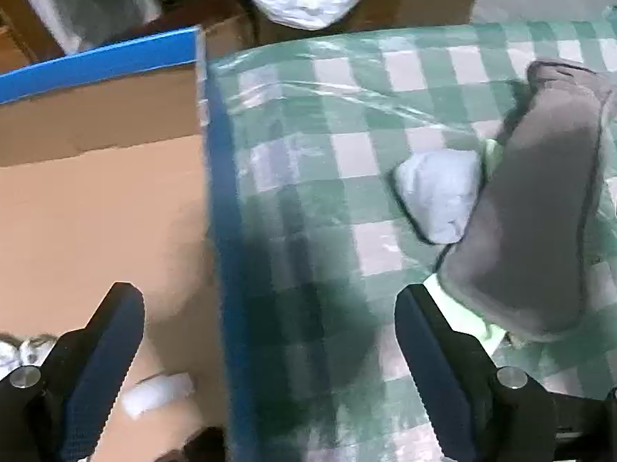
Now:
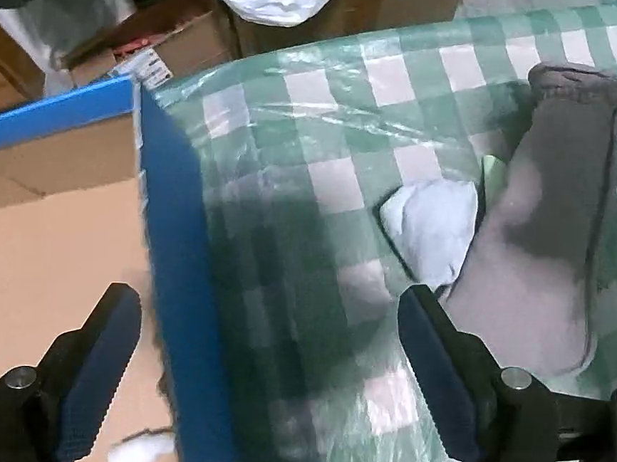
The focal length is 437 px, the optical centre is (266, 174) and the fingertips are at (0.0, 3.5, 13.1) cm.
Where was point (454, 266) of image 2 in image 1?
[459, 226]
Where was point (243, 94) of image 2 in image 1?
[275, 72]
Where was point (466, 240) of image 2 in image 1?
[469, 203]
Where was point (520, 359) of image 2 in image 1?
[519, 322]
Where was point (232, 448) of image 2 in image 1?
[250, 399]
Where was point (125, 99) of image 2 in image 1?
[188, 50]
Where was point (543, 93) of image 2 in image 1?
[538, 86]
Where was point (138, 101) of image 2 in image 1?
[202, 51]
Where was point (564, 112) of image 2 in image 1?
[557, 102]
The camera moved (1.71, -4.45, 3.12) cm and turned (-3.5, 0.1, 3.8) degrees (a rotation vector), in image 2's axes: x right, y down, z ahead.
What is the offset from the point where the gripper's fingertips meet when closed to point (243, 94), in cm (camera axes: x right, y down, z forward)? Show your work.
Same point in image 1: (275, 72)
Lens distortion: small
Without the rotation = (275, 72) rotated by (3.5, -0.1, -3.8) degrees = (267, 43)
Shift in y = 43 − 94 = -51 px
Pixels from centre = 43 − 174 = -131 px
Depth = (focal length × move down − pixels from centre × move ahead) ÷ shift = (437 × (-4.45) − (-131) × 3.12) ÷ (-51) = (-1944.65 − (-408.72)) ÷ (-51) = -1535.93 ÷ (-51) = 30.1 cm
Right of the camera = (x − centre x) × depth ÷ focal length = (243 − 266) × 30.1 ÷ 437 = -1.6 cm
Down from the camera = (y − centre y) × depth ÷ focal length = (94 − 174) × 30.1 ÷ 437 = -5.5 cm
From the fingertips = (right, down, depth) − fingertips = (-1.6, -5.5, 30.1) − (0.0, 3.5, 13.1) = (-1.6, -9.0, 17.0) cm
Between the fingers? no
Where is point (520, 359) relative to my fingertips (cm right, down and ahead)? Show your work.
Same point in image 1: (519, 322)
Lens distortion: too large to triangulate
Estimated depth ≈ 20.8 cm
Right of the camera ≈ 14.9 cm
Down from the camera ≈ 10.8 cm
From the fingertips = (right, down, depth) − fingertips = (14.9, 10.8, 20.8) − (0.0, 3.5, 13.1) = (14.9, 7.3, 7.7) cm
Between the fingers? no
